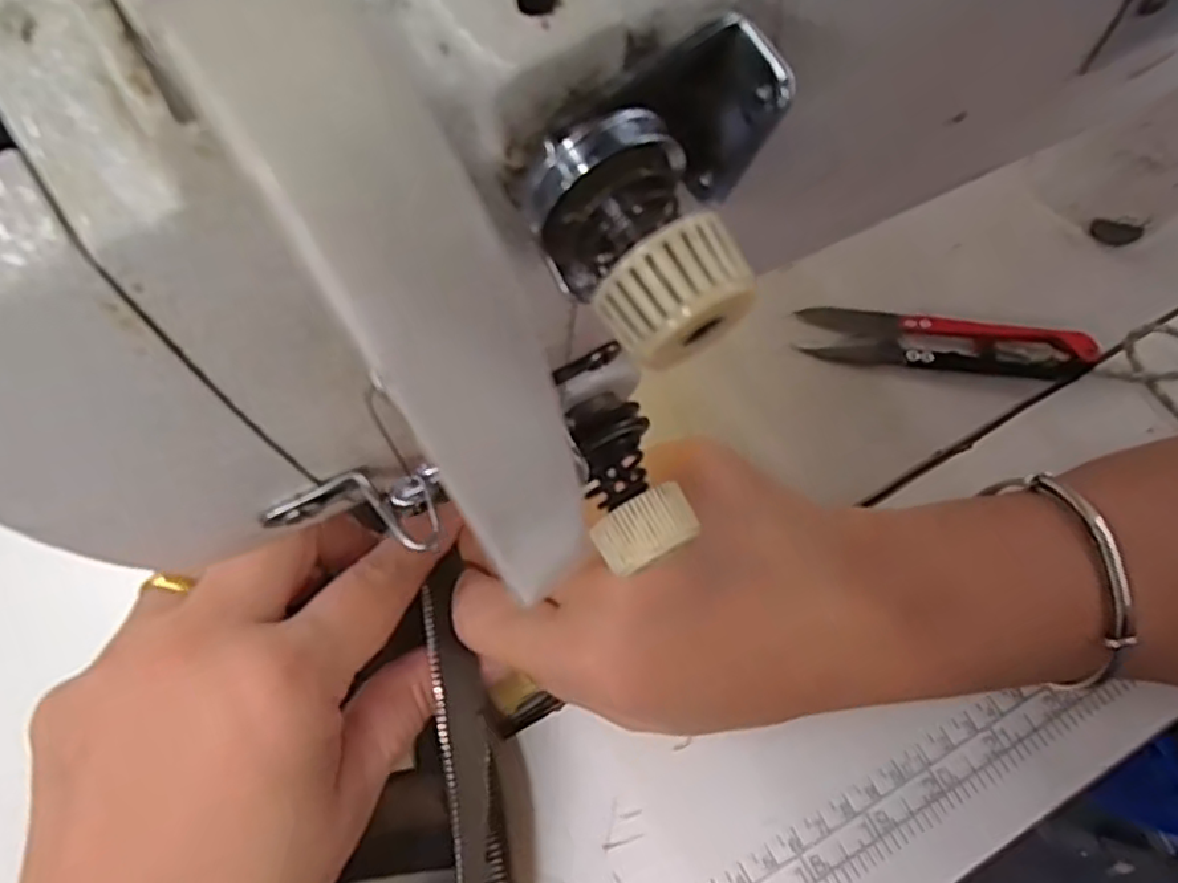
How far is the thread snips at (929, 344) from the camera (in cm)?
30.3
